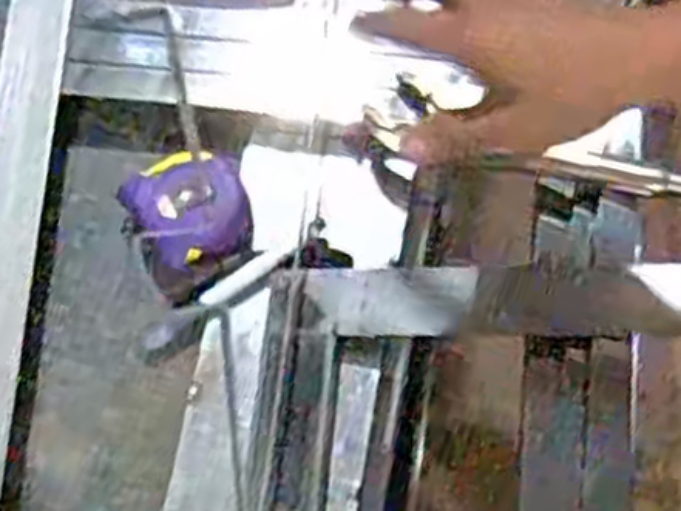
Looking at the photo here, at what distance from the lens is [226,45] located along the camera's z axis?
2.458 feet

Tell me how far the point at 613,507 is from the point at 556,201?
0.605 ft

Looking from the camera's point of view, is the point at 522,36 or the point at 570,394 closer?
the point at 522,36

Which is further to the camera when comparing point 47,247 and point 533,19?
point 47,247

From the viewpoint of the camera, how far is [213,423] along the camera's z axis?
0.652 metres

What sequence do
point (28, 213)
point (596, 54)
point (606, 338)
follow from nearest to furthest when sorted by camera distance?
point (596, 54) < point (606, 338) < point (28, 213)

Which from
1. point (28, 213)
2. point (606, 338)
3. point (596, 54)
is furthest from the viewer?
point (28, 213)

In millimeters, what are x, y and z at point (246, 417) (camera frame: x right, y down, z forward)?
(-56, 96, 648)

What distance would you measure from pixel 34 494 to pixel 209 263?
0.172m

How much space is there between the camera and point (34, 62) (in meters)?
0.724

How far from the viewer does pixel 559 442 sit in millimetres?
618

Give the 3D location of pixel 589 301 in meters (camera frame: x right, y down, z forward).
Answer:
(0.143, 0.027, 0.626)

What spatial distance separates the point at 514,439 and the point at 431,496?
0.190ft

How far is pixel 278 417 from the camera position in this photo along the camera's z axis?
2.114ft

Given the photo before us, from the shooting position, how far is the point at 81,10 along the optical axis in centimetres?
72.9

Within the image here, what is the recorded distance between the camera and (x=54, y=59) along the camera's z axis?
0.717 m

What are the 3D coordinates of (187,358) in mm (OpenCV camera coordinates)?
(-94, 64, 674)

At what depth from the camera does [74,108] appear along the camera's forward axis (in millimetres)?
715

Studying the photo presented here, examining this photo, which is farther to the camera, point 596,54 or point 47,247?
point 47,247

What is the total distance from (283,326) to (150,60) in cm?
20.7

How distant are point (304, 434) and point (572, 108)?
0.250 meters

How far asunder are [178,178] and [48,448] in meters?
0.181

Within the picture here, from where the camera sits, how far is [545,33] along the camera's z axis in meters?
0.514
